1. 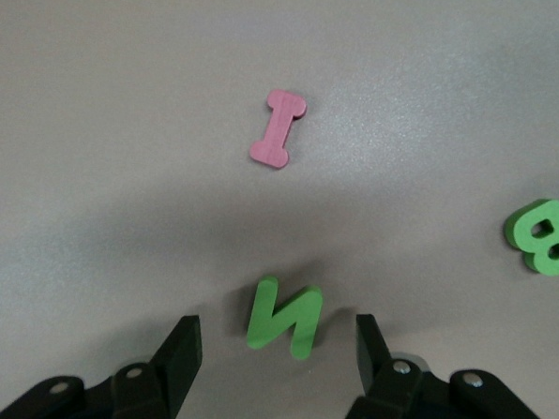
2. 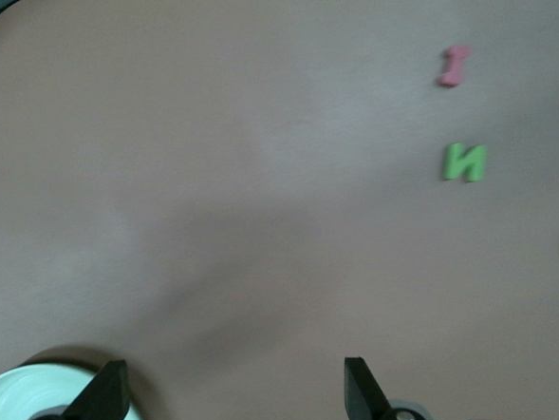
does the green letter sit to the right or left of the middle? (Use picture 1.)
Right.
